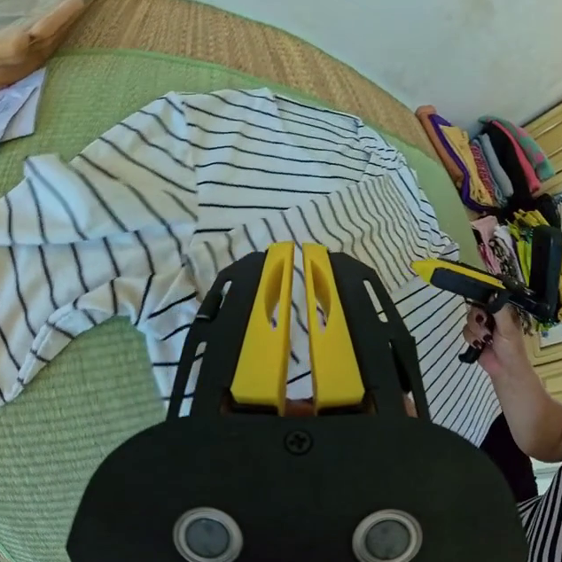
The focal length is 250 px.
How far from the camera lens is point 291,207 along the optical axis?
1.118ft

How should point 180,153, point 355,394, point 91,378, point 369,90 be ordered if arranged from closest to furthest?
1. point 355,394
2. point 91,378
3. point 180,153
4. point 369,90

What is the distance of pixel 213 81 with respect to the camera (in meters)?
0.338

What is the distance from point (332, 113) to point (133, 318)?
1.843ft

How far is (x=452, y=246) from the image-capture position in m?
0.547

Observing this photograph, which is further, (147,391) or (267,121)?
(267,121)

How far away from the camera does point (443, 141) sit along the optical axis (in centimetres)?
95.1

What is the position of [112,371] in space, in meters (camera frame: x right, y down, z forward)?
(-0.154, 0.086, 0.193)

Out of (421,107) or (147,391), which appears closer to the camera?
(147,391)

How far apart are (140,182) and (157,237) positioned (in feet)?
0.219

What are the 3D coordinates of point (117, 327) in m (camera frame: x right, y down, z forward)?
(-0.152, 0.046, 0.204)

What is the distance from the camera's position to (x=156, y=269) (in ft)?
0.720

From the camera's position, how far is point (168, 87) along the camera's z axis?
291 millimetres

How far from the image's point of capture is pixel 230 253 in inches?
10.60

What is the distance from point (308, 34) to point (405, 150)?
515 mm

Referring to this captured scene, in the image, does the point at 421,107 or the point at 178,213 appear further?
the point at 421,107

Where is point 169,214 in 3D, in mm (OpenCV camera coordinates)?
(-113, -64, 233)

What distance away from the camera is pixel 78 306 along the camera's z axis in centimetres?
15.7

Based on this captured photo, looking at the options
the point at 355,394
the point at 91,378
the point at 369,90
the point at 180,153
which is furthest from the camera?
the point at 369,90

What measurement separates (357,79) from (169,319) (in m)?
0.981

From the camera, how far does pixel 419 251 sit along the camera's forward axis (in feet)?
1.704

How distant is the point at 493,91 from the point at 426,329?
1.583 metres

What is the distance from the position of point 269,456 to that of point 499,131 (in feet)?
6.578
